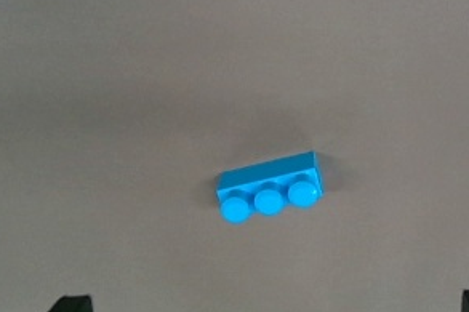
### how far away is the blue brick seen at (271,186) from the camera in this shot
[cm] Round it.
58 cm

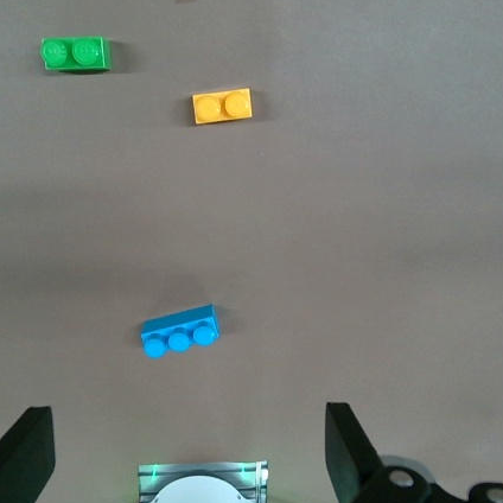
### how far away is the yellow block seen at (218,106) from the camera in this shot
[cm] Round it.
50 cm

